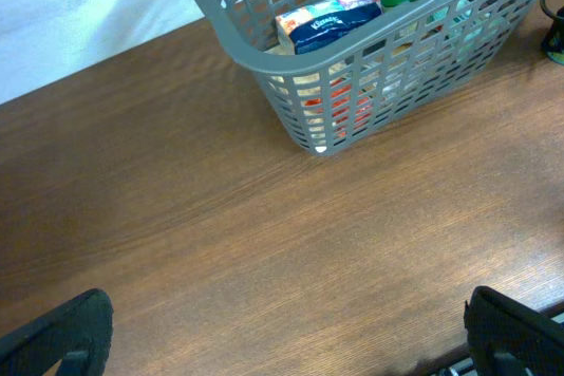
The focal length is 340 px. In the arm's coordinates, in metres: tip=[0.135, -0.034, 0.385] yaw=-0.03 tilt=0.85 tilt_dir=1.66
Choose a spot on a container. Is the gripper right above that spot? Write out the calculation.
Container: at (343, 89)
Going straight down, the gripper lands at: (338, 323)
Offset right in the image ≈ 0.019 m
Offset up in the image ≈ 0.243 m
Image right, in the arm's axes = (cos(yaw), sin(yaw)) = (cos(-0.03), sin(-0.03)) = (1.000, -0.030)
Image up, in the arm's axes = (-sin(yaw), cos(yaw)) = (0.030, 1.000)
Move = offset right × image right + offset up × image up = 0.019 × (1.000, -0.030) + 0.243 × (0.030, 1.000) = (0.026, 0.242) m
Goal = tip + move = (0.135, -0.034) + (0.026, 0.242) = (0.161, 0.208) m
Length of the move = √(0.026² + 0.242²) = 0.243 m
Lined up (within 0.02 m)? 0.243 ≥ 0.02, so no
